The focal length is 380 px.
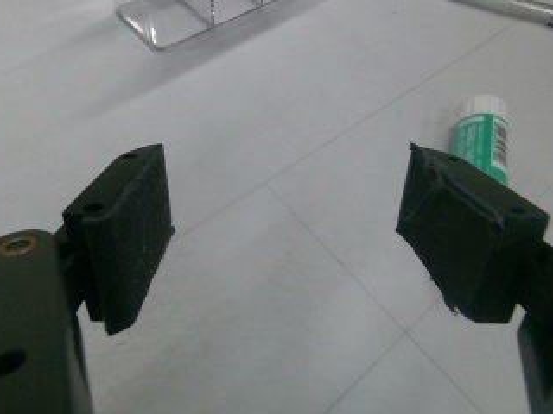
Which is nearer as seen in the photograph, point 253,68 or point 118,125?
point 118,125

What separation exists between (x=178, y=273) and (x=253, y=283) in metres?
0.032

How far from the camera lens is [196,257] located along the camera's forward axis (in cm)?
16.5

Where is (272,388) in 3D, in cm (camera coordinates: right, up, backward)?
(-0.2, -6.9, -14.1)

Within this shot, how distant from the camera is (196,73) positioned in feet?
0.738

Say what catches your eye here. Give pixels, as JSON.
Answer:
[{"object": "clear plastic organizer box", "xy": [182, 16]}]

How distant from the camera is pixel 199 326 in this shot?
5.92 inches

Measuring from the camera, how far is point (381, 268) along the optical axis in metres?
0.171

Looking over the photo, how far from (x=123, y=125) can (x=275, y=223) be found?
0.328 ft

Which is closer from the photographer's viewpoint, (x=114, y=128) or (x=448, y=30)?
(x=114, y=128)

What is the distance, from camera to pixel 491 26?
272 millimetres

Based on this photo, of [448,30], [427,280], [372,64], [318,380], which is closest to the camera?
[318,380]

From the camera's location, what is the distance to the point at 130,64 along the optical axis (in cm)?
22.4

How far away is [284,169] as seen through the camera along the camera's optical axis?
194 millimetres

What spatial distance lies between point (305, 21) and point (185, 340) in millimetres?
220

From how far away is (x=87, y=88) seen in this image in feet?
0.692

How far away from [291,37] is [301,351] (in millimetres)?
197

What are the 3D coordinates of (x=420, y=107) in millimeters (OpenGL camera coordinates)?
(85, 59, -225)
